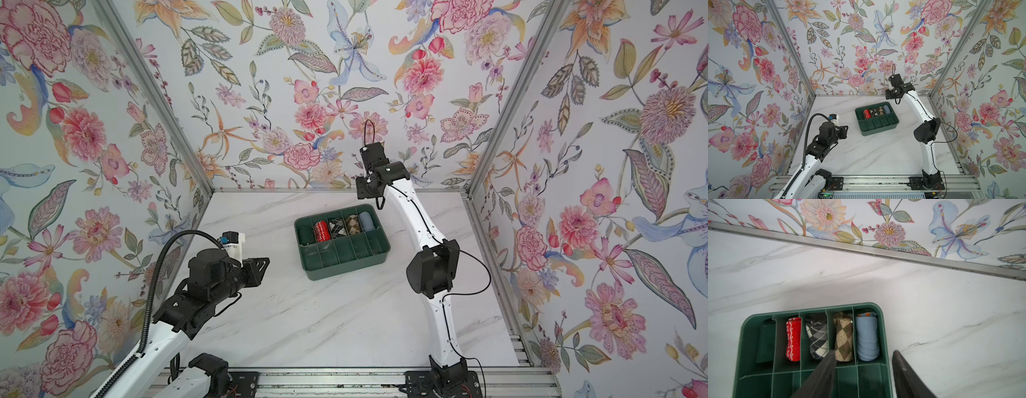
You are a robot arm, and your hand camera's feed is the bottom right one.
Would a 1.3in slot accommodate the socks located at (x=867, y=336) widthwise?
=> No.
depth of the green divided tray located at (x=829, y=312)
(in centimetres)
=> The camera is 25cm from the green divided tray located at (x=829, y=312).
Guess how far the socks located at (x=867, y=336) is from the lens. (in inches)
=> It's roughly 9in from the lens.
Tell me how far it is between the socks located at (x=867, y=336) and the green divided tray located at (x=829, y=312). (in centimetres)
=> Looks like 10cm.
